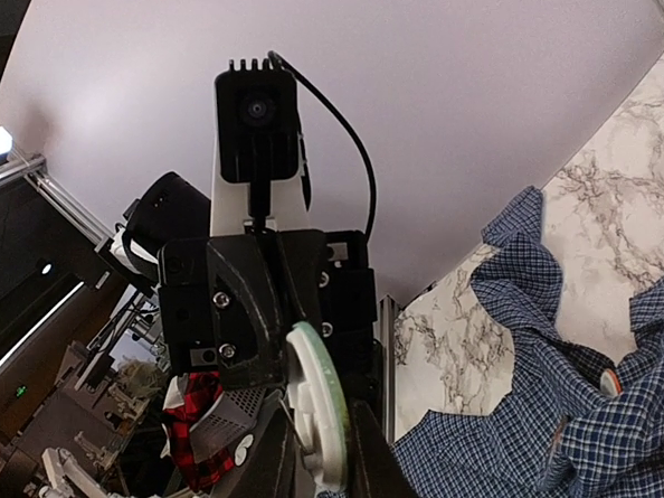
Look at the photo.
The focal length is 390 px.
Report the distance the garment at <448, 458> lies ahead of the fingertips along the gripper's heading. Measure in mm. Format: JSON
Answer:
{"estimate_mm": 107}
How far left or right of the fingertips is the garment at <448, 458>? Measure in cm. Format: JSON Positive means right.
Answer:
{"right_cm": 12.3}
